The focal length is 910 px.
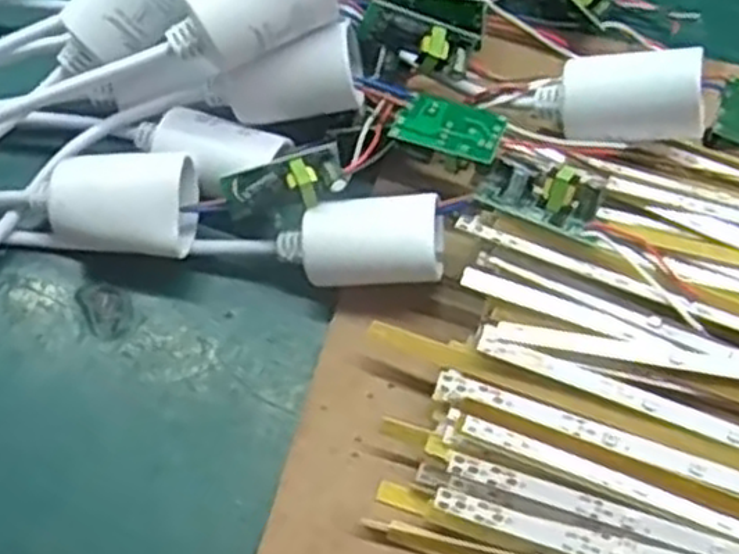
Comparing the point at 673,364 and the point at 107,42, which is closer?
the point at 673,364

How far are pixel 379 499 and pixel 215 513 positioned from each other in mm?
49

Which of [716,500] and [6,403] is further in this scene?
[6,403]

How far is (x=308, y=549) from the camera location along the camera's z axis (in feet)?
0.868

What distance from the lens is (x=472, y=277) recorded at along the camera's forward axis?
0.274 metres

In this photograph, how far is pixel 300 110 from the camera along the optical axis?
12.08 inches

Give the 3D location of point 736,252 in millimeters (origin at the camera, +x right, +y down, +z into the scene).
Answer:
(113, -8, 279)

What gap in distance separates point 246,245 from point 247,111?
0.149ft

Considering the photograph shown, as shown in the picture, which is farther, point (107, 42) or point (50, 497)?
point (107, 42)

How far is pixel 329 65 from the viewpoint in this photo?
298 millimetres

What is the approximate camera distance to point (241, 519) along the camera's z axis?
0.883 feet

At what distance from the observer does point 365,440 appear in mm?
281

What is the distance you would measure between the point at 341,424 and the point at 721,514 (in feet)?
0.372

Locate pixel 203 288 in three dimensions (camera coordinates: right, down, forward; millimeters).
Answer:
(-57, 4, 312)

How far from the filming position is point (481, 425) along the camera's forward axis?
260mm

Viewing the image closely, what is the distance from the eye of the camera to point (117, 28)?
0.974 feet

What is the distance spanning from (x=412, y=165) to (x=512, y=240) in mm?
70

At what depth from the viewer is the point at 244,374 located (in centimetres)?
29.5

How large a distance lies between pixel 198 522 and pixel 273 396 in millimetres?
45

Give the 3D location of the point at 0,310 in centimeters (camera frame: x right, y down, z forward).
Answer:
(-12.2, 1.1, 30.4)

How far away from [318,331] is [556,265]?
0.082 meters
